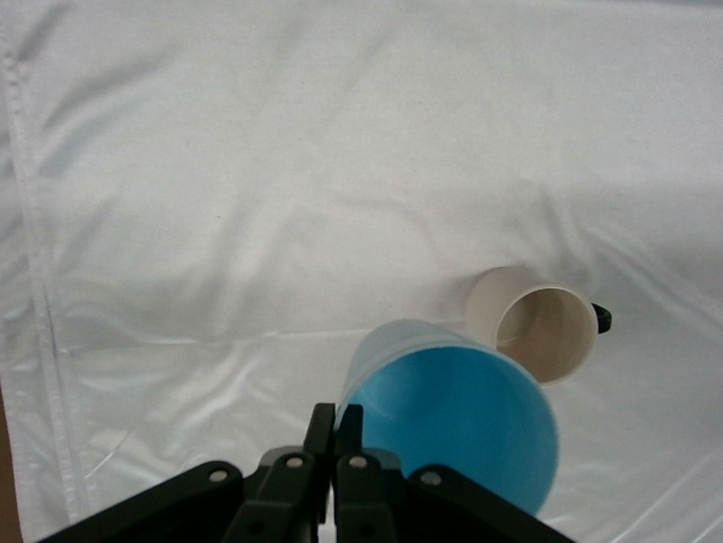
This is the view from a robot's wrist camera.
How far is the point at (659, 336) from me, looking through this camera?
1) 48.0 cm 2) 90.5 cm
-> 1
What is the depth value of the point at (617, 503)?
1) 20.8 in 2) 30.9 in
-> 1
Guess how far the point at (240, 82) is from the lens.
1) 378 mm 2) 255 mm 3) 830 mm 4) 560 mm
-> 1
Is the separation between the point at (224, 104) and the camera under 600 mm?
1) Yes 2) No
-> 1
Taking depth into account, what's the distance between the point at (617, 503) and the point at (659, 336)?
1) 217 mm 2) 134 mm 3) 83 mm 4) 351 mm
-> 1
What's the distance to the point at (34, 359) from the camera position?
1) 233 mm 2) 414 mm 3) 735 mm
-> 2
